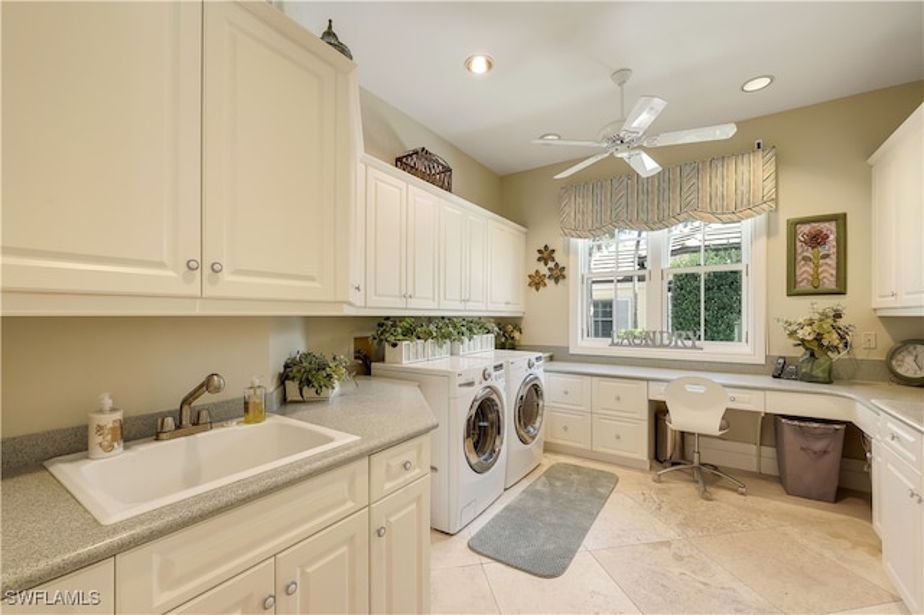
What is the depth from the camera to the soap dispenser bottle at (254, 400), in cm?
149.8
